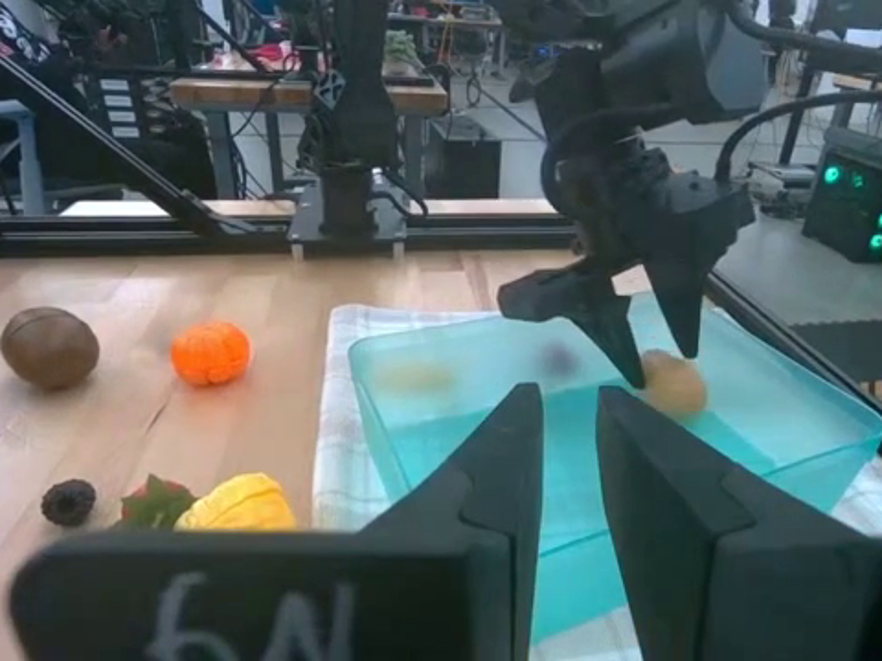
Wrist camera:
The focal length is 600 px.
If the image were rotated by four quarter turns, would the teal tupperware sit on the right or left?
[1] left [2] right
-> [2]
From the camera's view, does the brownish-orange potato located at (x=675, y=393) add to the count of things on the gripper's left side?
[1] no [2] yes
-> [1]
